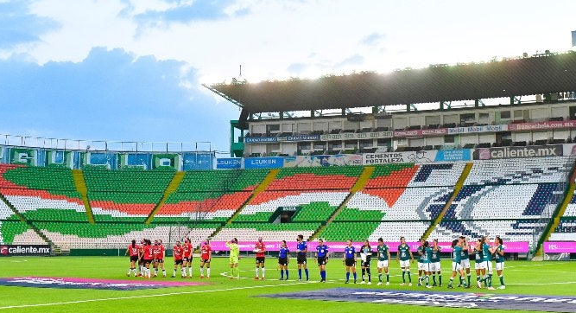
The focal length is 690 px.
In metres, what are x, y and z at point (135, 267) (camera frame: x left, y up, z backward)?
(8.44, -6.13, -38.38)

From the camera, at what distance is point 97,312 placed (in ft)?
62.8

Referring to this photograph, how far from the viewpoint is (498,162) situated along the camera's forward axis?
73.1 m

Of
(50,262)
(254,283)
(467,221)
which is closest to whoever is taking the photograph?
(254,283)

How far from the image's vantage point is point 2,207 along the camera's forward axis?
74.5m

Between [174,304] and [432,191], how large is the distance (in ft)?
174

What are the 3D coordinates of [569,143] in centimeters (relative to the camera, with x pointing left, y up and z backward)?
(-2873, 128, -6977)

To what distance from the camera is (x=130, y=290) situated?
27.0 metres

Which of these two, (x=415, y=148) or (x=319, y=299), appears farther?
(x=415, y=148)

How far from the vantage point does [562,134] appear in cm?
7209

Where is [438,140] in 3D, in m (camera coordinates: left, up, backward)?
(-16.98, 1.81, -77.69)

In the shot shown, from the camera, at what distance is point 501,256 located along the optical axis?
1066 inches

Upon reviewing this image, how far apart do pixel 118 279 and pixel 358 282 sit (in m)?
11.4

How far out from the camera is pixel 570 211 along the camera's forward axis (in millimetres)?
60360

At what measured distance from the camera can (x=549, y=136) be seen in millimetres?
72683

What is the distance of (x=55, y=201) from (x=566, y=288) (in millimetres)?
64244

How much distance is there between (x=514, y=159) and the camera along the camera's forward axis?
239ft

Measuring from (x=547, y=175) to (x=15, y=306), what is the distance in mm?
58478

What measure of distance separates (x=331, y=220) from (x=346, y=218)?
1.66m

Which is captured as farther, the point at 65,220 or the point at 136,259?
the point at 65,220

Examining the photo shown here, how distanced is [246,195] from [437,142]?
22.6 m

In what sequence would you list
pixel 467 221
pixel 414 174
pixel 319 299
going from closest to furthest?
1. pixel 319 299
2. pixel 467 221
3. pixel 414 174

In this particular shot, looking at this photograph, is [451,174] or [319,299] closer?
[319,299]
